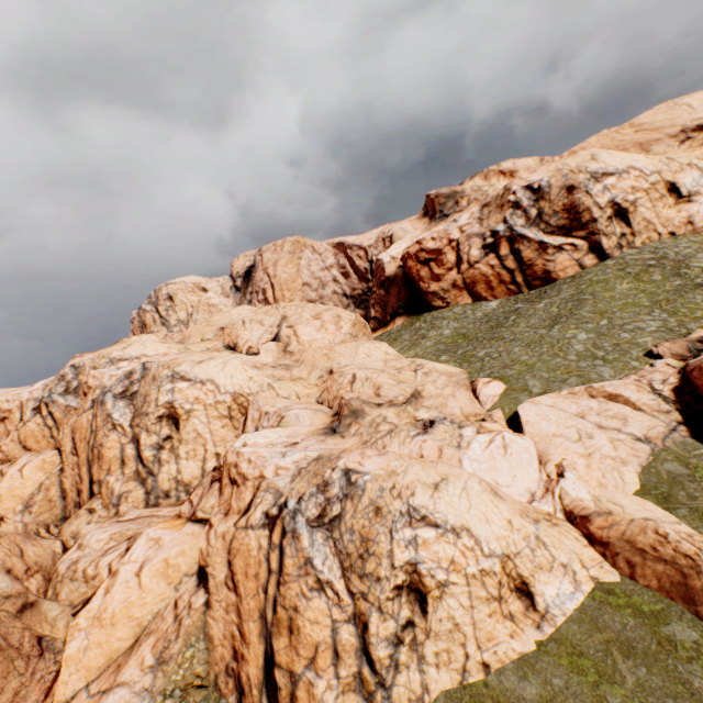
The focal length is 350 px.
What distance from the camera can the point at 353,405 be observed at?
1086 inches

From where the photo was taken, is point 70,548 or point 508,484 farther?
point 70,548

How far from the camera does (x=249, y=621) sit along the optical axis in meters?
15.1

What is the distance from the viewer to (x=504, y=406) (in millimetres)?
26078

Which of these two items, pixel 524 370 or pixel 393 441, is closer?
pixel 393 441

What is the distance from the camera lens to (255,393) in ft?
111

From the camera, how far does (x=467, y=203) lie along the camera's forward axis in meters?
62.5

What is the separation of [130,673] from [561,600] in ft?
61.0

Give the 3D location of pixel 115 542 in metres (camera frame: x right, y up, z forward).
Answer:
(-15.23, -12.32, 22.72)

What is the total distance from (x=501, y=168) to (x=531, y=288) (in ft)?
107

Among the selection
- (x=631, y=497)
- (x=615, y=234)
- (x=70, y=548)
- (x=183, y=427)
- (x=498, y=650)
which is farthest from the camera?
(x=615, y=234)

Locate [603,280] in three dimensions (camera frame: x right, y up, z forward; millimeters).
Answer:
(26917, 7565, 37531)

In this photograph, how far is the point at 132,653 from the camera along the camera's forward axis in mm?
16609

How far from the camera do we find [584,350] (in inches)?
1133

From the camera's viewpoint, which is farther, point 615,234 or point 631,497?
point 615,234

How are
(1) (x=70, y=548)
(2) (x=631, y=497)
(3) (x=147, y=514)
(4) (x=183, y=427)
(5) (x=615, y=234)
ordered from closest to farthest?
(2) (x=631, y=497) → (1) (x=70, y=548) → (3) (x=147, y=514) → (4) (x=183, y=427) → (5) (x=615, y=234)

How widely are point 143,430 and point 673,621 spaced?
1374 inches

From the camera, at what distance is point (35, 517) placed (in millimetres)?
34031

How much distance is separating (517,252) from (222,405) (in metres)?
39.6

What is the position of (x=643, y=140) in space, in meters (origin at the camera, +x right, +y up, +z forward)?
(44.15, 32.01, 53.22)

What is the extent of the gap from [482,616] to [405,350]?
112 feet

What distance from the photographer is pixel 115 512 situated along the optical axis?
1156 inches

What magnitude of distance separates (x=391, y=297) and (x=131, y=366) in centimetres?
3996
